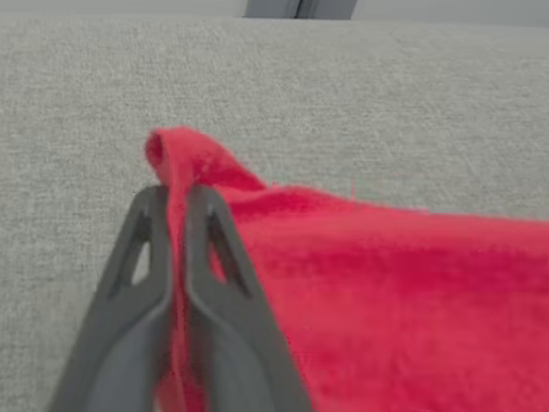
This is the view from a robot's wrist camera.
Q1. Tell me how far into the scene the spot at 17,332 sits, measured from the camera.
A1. 154mm

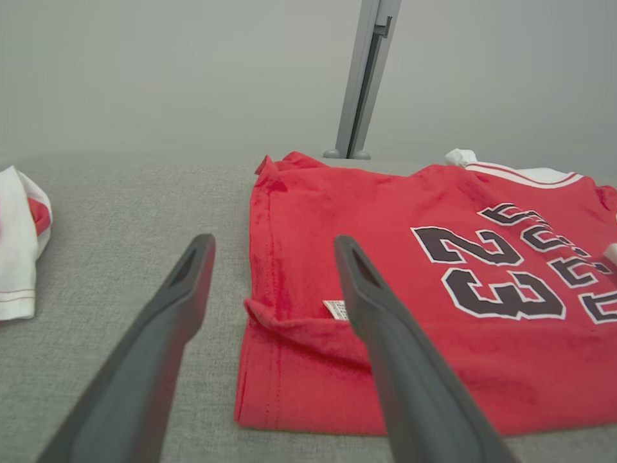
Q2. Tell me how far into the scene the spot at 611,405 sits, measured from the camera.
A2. 172mm

